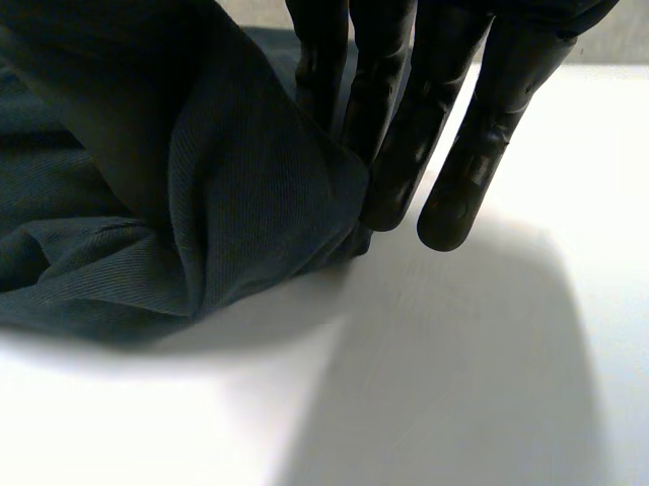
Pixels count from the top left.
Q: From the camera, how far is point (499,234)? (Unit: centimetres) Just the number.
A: 16.5
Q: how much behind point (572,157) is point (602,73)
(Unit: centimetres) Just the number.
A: 24.9
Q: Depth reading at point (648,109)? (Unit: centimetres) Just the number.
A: 31.6
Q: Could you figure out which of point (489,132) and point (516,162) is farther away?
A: point (516,162)
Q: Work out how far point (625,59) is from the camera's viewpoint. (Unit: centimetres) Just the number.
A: 55.8
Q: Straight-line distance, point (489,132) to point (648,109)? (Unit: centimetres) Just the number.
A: 30.4
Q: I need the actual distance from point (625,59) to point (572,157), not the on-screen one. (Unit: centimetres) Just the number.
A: 47.9
